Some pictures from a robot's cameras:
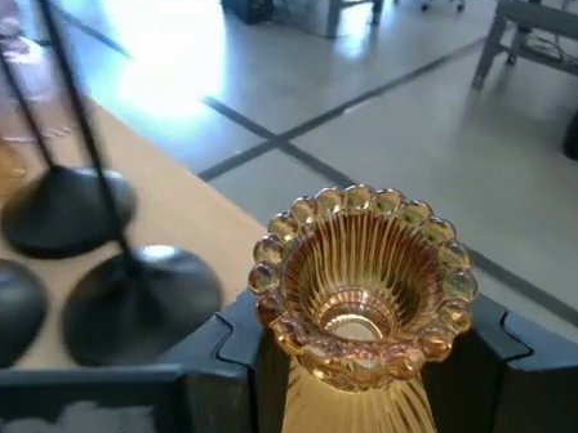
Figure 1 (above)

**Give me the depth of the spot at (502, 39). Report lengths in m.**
Approximately 2.6 m.

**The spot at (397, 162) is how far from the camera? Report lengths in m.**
2.0 m.

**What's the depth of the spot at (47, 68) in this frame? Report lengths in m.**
That's 0.3 m.

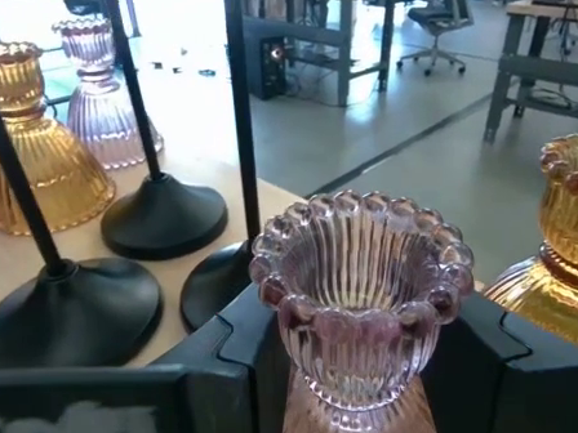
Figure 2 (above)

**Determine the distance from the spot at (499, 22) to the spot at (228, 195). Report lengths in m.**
approx 4.6 m

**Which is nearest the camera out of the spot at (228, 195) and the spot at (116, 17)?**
Looks like the spot at (116, 17).

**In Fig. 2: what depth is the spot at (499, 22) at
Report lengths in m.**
Close to 3.9 m.

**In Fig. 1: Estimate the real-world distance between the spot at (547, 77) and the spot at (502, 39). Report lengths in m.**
It's about 0.5 m.

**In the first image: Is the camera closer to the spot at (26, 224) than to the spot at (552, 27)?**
Yes.

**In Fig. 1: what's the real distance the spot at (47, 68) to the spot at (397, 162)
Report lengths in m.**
It comes to 1.9 m.

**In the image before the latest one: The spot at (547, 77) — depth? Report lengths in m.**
2.8 m or so.

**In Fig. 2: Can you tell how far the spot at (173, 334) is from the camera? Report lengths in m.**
0.2 m from the camera.

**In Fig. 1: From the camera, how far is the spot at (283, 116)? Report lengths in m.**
2.3 m.

